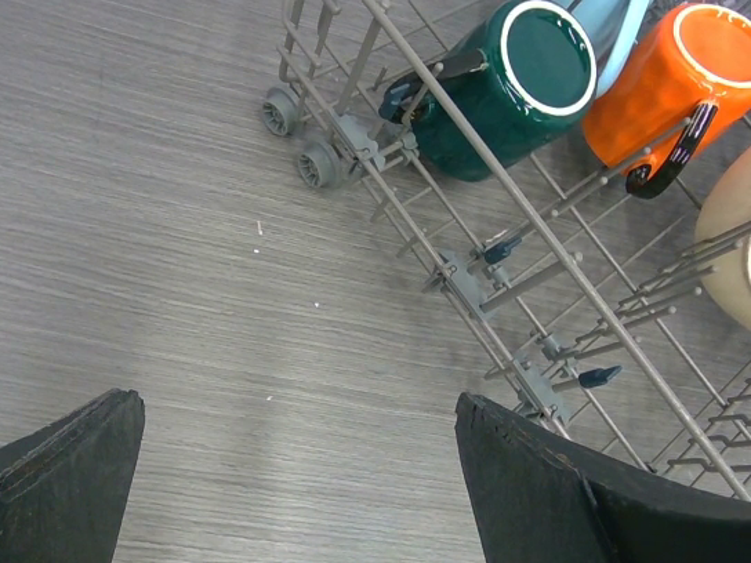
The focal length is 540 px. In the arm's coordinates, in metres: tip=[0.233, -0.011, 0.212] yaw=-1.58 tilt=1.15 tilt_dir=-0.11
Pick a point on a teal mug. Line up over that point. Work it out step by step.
Teal mug: pixel (519, 76)
Spot straight below the gripper: (233, 444)
Gap right in the picture ≈ 0.141 m
Gap up in the picture ≈ 0.196 m
Picture right, in the arm's axes = (cos(yaw), sin(yaw)) = (cos(-1.58), sin(-1.58)) = (-0.009, -1.000)
Picture up, in the arm's axes = (-sin(yaw), cos(yaw)) = (1.000, -0.009)
Move = gap right × picture right + gap up × picture up = 0.141 × (-0.009, -1.000) + 0.196 × (1.000, -0.009) = (0.195, -0.143) m
New position = tip + move = (0.233, -0.011) + (0.195, -0.143) = (0.428, -0.154) m
Distance to move = √(0.195² + (-0.143)²) = 0.242 m
Lined up already (within 0.02 m)? 0.242 ≥ 0.02, so no
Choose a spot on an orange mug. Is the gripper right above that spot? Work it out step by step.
Orange mug: pixel (688, 69)
Spot straight below the gripper: (233, 444)
Gap right in the picture ≈ 0.263 m
Gap up in the picture ≈ 0.223 m
Picture right, in the arm's axes = (cos(yaw), sin(yaw)) = (cos(-1.58), sin(-1.58)) = (-0.009, -1.000)
Picture up, in the arm's axes = (-sin(yaw), cos(yaw)) = (1.000, -0.009)
Move = gap right × picture right + gap up × picture up = 0.263 × (-0.009, -1.000) + 0.223 × (1.000, -0.009) = (0.221, -0.265) m
New position = tip + move = (0.233, -0.011) + (0.221, -0.265) = (0.454, -0.276) m
Distance to move = √(0.221² + (-0.265)²) = 0.345 m
Lined up (within 0.02 m)? 0.345 ≥ 0.02, so no
